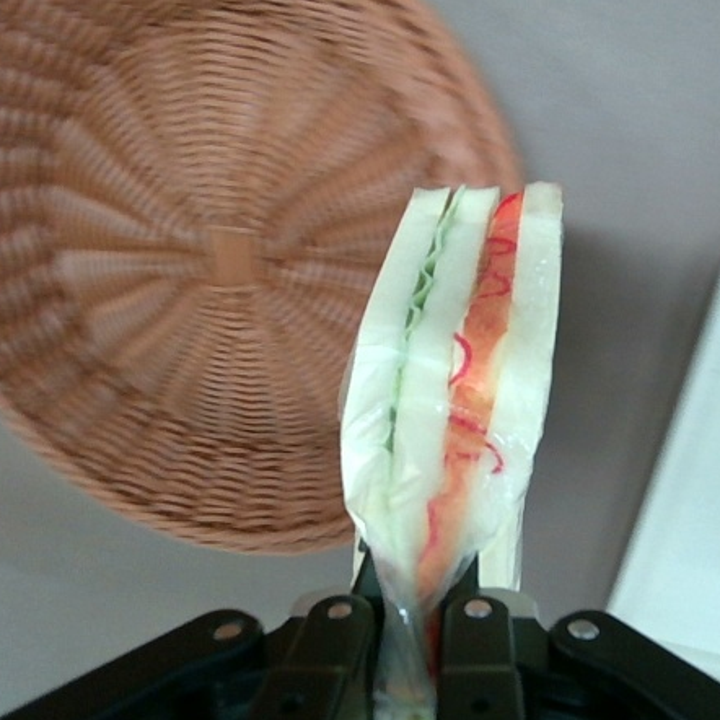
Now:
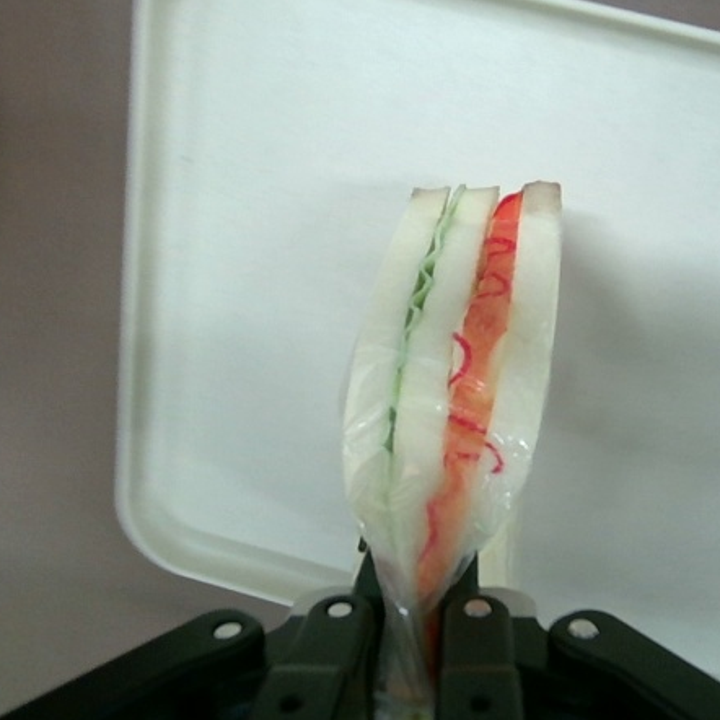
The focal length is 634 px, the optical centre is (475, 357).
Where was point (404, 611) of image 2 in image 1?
moved
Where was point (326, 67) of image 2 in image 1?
out of view
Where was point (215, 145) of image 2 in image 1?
out of view
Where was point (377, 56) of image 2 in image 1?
out of view
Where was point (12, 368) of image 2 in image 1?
hidden
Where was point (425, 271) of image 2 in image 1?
moved
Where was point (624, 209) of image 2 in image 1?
out of view
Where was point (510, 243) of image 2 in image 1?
moved
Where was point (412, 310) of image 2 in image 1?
moved
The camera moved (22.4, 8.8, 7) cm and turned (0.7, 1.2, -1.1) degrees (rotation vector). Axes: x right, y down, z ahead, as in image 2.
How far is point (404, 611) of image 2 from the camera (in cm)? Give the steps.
Same point in image 1: it moved, so can't triangulate
Depth ~ 12.1 cm
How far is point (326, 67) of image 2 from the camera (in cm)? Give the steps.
Same point in image 1: out of view, so can't triangulate
Depth ~ 22.6 cm
